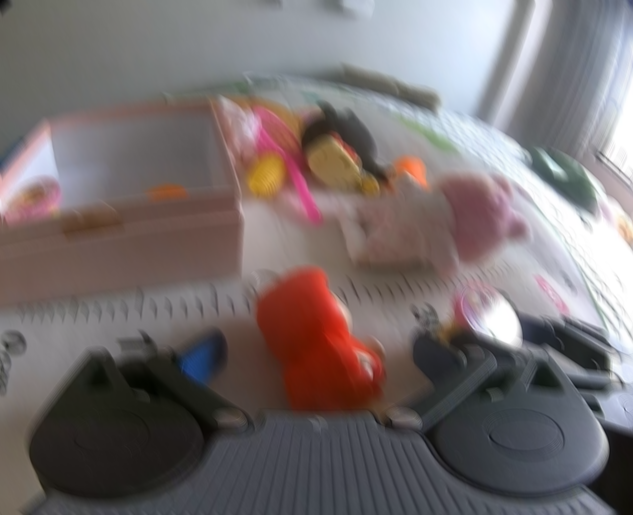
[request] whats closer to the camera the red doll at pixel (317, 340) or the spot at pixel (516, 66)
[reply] red doll at pixel (317, 340)
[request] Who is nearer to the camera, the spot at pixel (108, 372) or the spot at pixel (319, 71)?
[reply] spot at pixel (108, 372)
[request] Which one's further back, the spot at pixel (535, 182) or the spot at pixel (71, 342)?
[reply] spot at pixel (535, 182)
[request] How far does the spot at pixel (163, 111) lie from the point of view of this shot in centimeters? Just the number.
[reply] 25.5
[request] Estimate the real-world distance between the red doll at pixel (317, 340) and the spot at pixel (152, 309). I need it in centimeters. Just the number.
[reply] 10.2
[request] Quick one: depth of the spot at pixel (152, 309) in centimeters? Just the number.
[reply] 15.5
